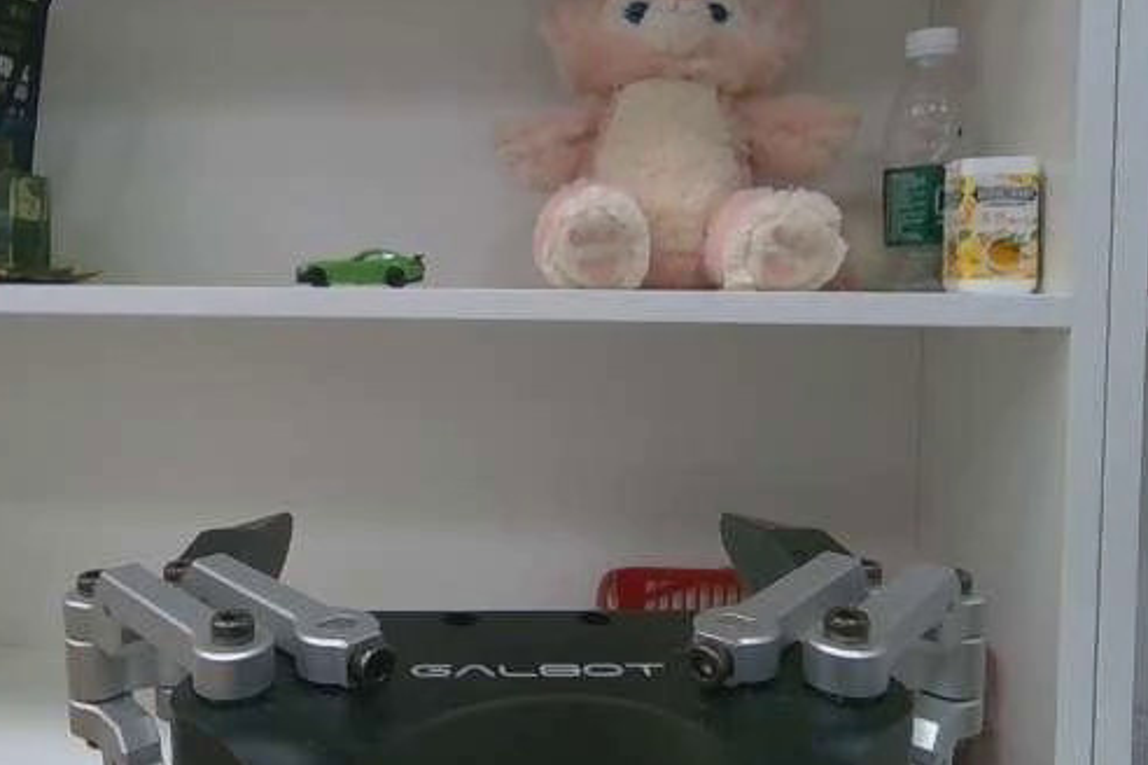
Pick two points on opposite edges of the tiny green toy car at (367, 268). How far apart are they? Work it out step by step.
Real size ≈ 7.8 cm
Opposite edges: (299, 268), (423, 268)
Size in the image = 423 - 299 = 124 px
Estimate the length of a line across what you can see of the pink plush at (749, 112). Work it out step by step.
Real size ≈ 20.6 cm
Opposite edges: (554, 109), (855, 115)
Size in the image = √((855 - 554)² + (115 - 109)²) = 301 px
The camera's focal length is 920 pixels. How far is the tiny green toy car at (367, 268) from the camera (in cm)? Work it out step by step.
Distance from the camera = focal length · real size / size in the image = 920 · 7.8 / 124 = 57.9 cm
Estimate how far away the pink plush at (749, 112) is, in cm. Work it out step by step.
Distance from the camera = focal length · real size / size in the image = 920 · 20.6 / 301 = 63.0 cm
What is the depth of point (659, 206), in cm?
61.1
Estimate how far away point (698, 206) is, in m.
0.609
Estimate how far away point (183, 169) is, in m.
0.825
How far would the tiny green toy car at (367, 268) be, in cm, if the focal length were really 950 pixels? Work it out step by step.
Distance from the camera = focal length · real size / size in the image = 950 · 7.8 / 124 = 59.8 cm
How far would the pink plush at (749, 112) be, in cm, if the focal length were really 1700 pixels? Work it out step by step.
Distance from the camera = focal length · real size / size in the image = 1700 · 20.6 / 301 = 116.3 cm
